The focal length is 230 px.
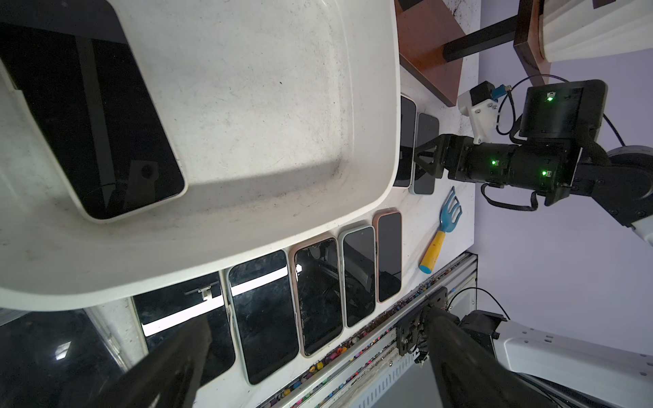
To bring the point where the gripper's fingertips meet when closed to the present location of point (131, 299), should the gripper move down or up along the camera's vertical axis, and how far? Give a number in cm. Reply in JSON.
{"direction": "down", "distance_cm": 3.1}

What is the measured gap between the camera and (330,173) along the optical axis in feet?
1.067

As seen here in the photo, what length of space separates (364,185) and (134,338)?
28.1 centimetres

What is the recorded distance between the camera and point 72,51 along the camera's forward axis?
0.542ft

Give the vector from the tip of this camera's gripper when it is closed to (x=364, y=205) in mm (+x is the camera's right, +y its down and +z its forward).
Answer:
(49, -45, 167)

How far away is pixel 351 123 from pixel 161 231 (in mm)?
257

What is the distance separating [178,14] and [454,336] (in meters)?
0.295

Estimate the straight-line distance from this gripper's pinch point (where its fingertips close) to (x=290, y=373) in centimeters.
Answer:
28.6

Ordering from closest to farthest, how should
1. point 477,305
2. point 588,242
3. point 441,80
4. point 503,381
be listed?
point 503,381
point 441,80
point 588,242
point 477,305

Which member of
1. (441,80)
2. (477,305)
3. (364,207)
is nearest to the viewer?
(364,207)

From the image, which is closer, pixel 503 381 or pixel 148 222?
pixel 503 381

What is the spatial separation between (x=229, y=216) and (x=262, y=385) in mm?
213

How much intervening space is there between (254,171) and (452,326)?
8.91 inches

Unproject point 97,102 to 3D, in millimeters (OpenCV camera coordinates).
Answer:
(-171, -70, 174)

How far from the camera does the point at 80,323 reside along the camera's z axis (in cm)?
18.2

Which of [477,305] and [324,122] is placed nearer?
[324,122]

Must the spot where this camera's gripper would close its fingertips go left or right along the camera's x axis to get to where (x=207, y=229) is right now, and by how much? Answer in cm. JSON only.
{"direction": "left", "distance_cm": 10.8}

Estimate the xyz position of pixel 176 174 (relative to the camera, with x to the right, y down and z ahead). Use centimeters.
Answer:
(-13.2, -2.2, 20.8)

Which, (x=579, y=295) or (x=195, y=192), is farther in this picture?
(x=579, y=295)

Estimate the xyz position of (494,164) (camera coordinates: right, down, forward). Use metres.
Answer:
(0.251, -0.049, 0.331)

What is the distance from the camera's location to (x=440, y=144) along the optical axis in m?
0.381

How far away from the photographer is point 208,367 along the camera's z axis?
241 millimetres

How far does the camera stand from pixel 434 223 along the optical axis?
1.736 ft

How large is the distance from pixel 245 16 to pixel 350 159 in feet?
0.644

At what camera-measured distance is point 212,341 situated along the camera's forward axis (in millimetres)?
241

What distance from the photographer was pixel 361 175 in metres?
0.312

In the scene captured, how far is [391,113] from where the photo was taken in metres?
0.285
